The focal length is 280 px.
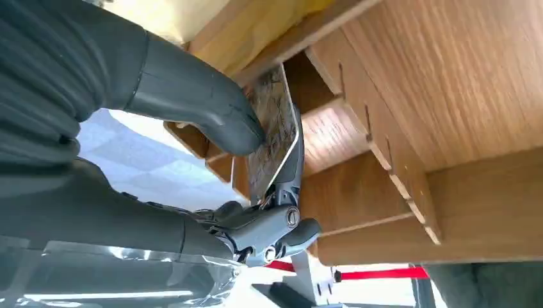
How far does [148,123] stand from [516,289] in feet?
2.665

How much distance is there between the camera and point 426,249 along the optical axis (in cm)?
19.5

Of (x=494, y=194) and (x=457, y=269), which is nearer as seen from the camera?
(x=494, y=194)

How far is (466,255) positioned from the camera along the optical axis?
0.590ft

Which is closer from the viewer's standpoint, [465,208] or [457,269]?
[465,208]

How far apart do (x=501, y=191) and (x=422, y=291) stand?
2.852 meters

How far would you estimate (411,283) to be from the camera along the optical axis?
265.9 cm

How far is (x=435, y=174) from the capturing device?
0.211m

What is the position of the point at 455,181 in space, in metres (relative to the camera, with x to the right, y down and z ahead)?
(0.134, 0.019, 0.200)

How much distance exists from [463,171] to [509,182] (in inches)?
1.04

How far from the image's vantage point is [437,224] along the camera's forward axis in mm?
196

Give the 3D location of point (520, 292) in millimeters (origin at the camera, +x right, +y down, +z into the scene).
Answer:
(544, 300, 603)

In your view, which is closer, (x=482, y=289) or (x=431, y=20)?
(x=431, y=20)

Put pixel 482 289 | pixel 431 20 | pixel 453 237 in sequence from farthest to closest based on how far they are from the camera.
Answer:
pixel 482 289 > pixel 453 237 > pixel 431 20

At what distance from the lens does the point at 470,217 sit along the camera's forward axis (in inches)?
7.33

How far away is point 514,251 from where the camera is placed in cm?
16.6

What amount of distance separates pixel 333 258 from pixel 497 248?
0.114 meters

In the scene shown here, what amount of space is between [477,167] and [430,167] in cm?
2.9

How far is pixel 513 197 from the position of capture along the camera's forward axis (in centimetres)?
17.6

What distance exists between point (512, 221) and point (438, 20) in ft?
0.439

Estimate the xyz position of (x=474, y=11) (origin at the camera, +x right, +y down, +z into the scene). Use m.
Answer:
(0.094, -0.067, 0.128)

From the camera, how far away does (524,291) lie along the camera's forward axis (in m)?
0.599

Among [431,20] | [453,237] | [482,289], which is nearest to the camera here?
[431,20]
